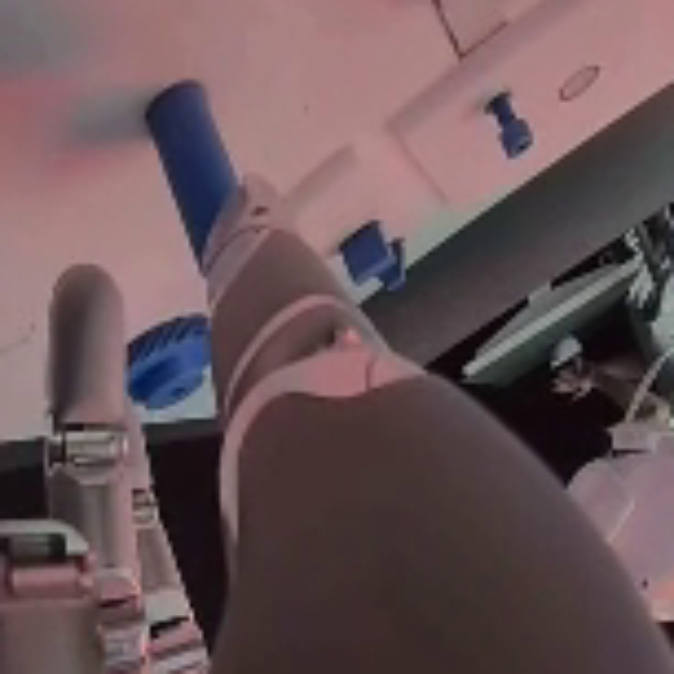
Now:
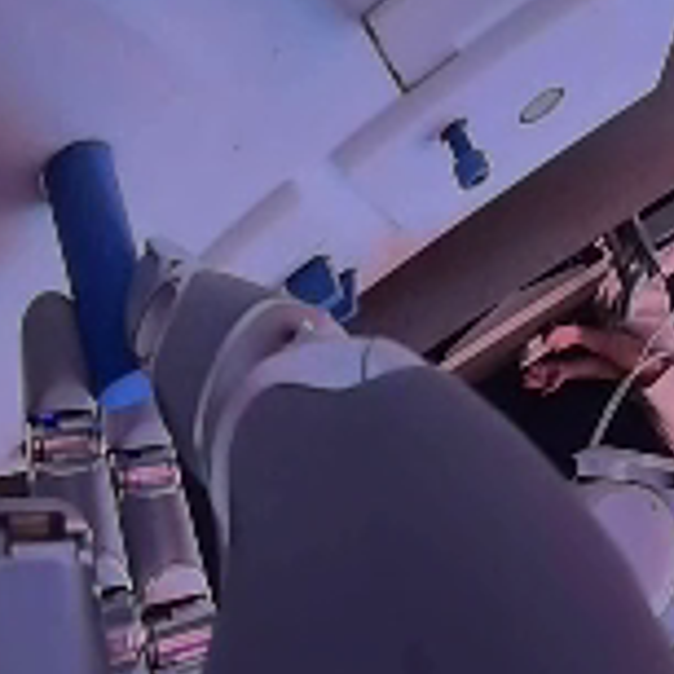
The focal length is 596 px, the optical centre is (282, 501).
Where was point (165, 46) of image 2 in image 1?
[256, 3]
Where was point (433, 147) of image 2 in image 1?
[481, 118]
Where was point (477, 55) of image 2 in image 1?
[524, 28]
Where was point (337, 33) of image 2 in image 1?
[402, 1]
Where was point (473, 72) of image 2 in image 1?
[519, 45]
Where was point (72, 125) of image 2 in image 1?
[177, 64]
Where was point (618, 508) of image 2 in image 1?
[649, 481]
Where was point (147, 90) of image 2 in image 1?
[237, 43]
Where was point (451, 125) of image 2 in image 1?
[497, 97]
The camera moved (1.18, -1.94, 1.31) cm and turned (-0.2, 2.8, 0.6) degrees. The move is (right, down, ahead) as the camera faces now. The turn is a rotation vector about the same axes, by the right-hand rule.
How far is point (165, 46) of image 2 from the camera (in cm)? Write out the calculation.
In image 1: (256, 3)
Lens distortion: too large to triangulate
Estimated depth ~ 11.4 cm
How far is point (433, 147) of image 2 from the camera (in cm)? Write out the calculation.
In image 1: (481, 118)
Lens distortion: too large to triangulate
Estimated depth ~ 20.6 cm
